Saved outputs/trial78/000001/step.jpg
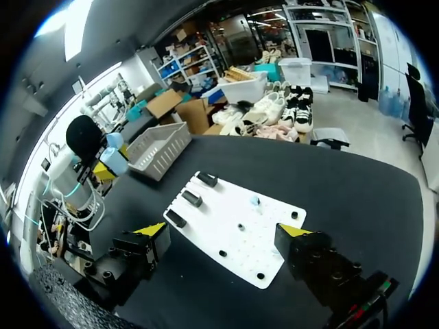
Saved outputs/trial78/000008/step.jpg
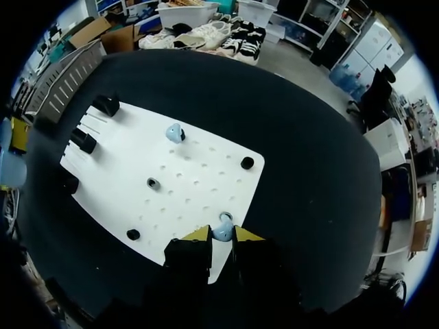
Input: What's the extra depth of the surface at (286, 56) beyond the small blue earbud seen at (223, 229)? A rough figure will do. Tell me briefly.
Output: Approximately 143 cm.
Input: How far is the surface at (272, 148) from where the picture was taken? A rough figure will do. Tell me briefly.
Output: 18 cm, roughly.
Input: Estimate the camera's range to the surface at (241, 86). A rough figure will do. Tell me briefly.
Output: About 20 cm.
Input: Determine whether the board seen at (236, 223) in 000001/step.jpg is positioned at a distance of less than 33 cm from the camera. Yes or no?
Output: yes
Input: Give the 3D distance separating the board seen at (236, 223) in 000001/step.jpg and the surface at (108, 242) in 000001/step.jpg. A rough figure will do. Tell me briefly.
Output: About 49 cm.
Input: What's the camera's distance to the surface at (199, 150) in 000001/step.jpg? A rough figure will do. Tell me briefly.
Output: The surface at (199, 150) in 000001/step.jpg sits about 49 cm away.
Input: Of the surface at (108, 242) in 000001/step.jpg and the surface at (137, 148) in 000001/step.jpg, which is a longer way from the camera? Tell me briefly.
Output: The surface at (137, 148) in 000001/step.jpg, I'd say.
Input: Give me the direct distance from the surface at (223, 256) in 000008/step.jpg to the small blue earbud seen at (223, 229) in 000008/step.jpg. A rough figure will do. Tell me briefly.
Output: roughly 5 cm
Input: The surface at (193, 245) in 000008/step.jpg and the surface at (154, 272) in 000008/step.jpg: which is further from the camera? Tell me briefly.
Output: It would be the surface at (154, 272) in 000008/step.jpg.
